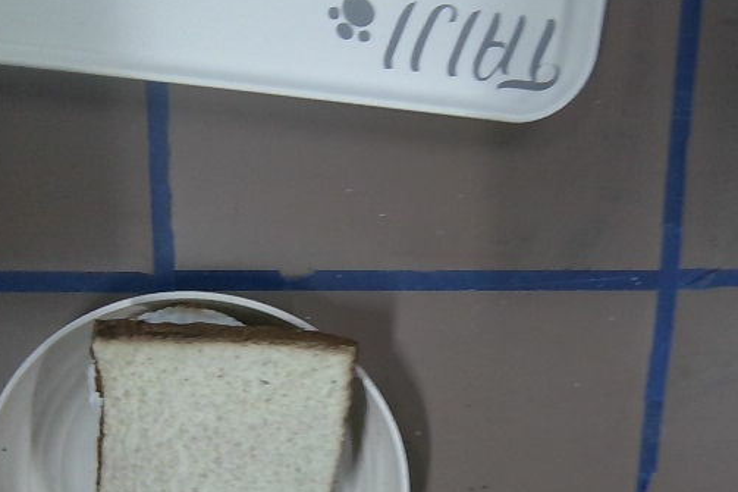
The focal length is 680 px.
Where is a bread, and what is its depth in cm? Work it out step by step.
Location: (223, 419)
Edges: (99, 464), (336, 464)
Size in the image = 336 − 99 = 237 px
Real size ≈ 10.4 cm
Distance = focal length × real size ÷ size in the image = 680 × 10.4 ÷ 237 = 29.8 cm
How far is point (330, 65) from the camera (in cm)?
30.9
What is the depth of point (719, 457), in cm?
35.7
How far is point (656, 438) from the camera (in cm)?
35.3
